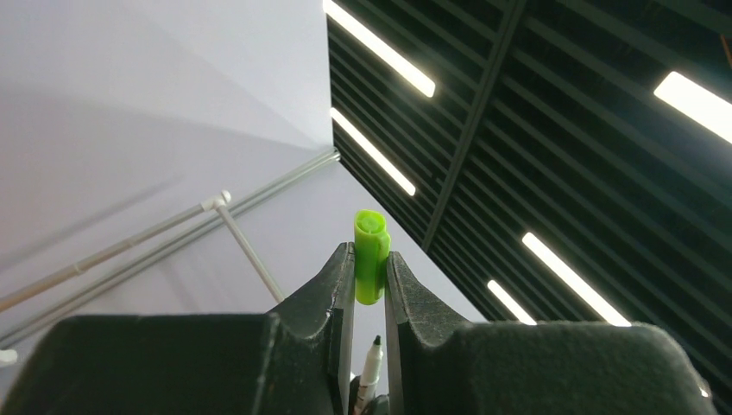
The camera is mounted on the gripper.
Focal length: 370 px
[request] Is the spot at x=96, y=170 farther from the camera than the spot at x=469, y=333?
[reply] Yep.
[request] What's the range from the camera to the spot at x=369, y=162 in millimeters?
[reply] Approx. 3728 millimetres.
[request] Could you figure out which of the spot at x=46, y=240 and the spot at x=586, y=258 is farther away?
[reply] The spot at x=586, y=258.
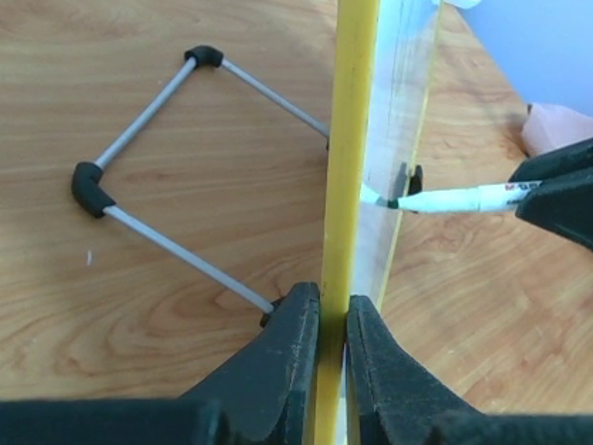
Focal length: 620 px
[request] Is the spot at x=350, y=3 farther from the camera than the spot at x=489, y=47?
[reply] Nope.
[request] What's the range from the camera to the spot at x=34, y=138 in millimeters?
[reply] Approx. 262 millimetres.
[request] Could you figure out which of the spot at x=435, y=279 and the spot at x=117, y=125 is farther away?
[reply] The spot at x=435, y=279.
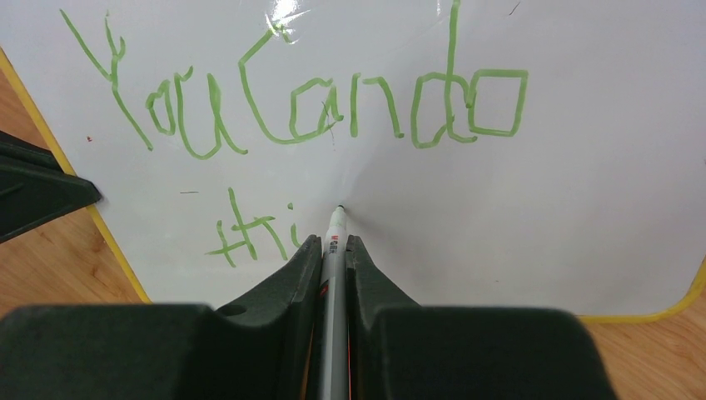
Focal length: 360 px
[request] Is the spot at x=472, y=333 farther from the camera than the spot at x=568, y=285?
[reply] Nope.
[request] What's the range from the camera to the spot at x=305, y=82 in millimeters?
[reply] Approx. 161 millimetres.
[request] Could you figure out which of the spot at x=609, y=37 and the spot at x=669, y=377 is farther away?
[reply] The spot at x=669, y=377.
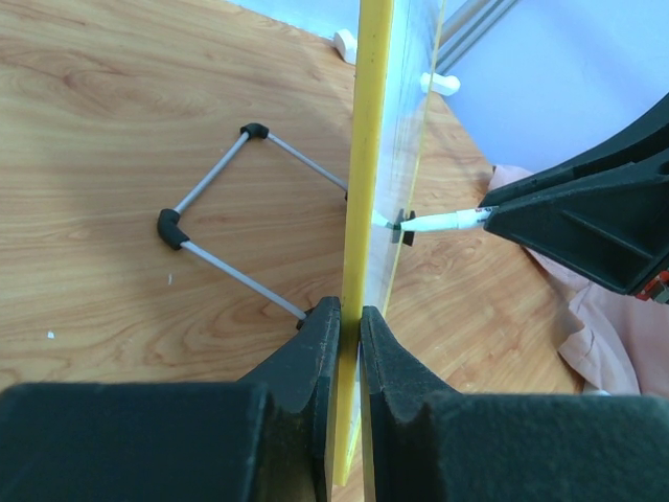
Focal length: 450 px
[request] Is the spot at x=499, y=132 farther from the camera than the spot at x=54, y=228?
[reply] Yep.
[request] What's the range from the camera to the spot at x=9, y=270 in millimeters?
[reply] Approx. 195 millimetres.
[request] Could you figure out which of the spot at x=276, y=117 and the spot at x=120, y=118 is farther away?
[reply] The spot at x=276, y=117.
